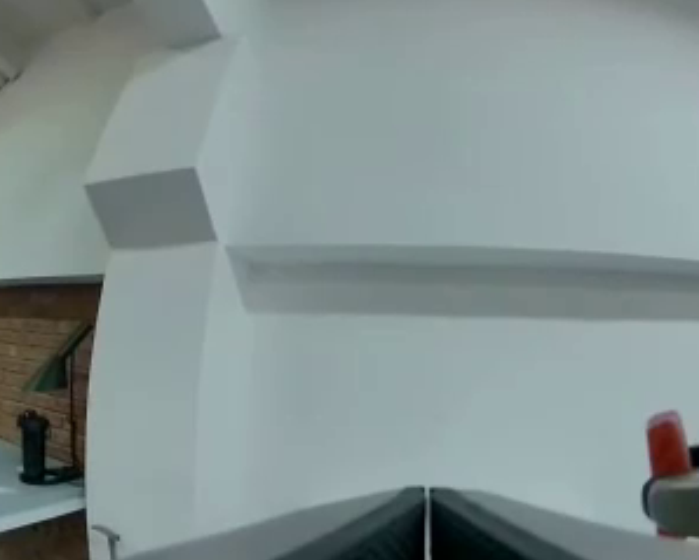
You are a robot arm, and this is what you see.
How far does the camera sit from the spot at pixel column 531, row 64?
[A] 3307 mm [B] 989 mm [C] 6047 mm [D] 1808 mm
[B]
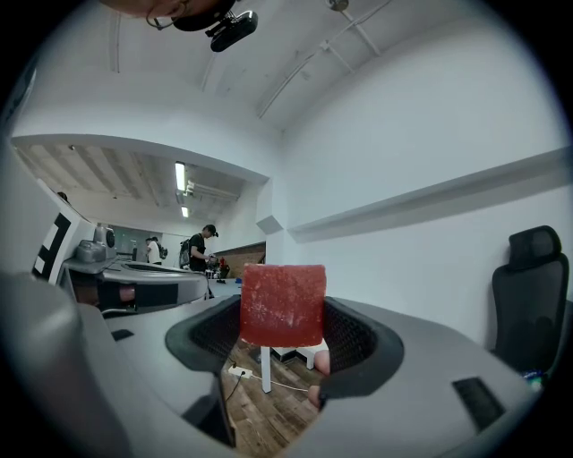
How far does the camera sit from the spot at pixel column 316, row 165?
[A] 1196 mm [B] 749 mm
[A]
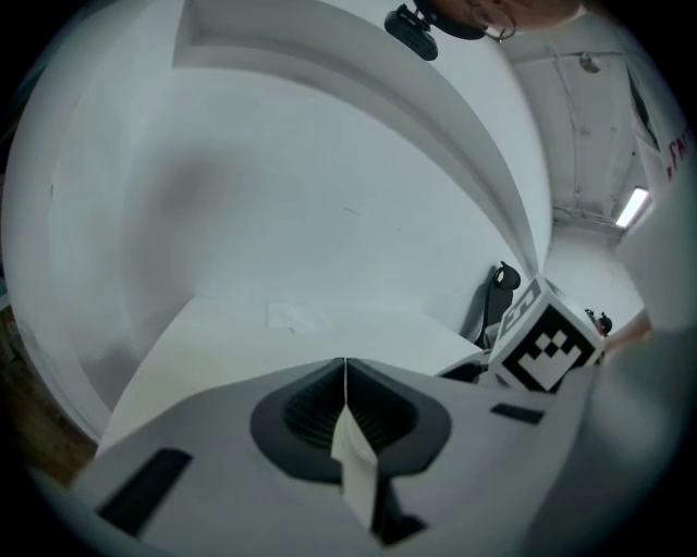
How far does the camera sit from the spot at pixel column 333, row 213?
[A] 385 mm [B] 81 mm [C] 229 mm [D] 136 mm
[A]
